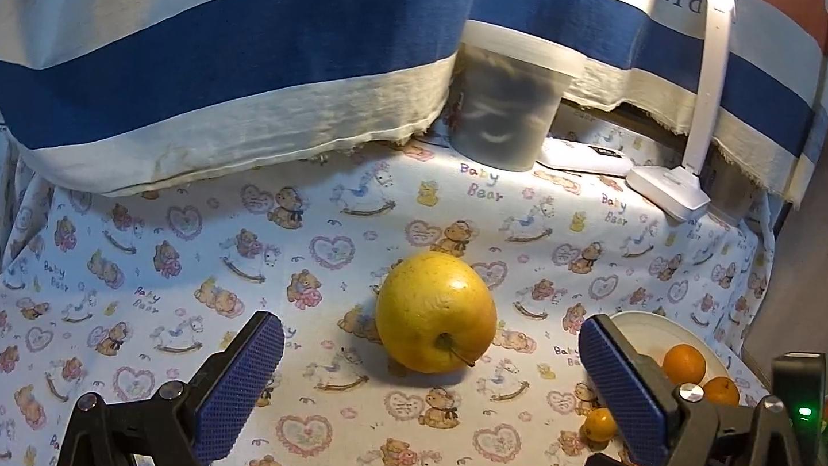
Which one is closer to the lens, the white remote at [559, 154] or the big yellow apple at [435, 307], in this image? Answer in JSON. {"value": "big yellow apple"}
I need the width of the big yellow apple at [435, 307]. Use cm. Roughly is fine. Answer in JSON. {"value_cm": 8}
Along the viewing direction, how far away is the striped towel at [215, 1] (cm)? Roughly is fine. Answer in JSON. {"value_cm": 15}
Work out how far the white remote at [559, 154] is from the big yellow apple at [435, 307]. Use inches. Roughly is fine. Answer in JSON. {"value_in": 7}
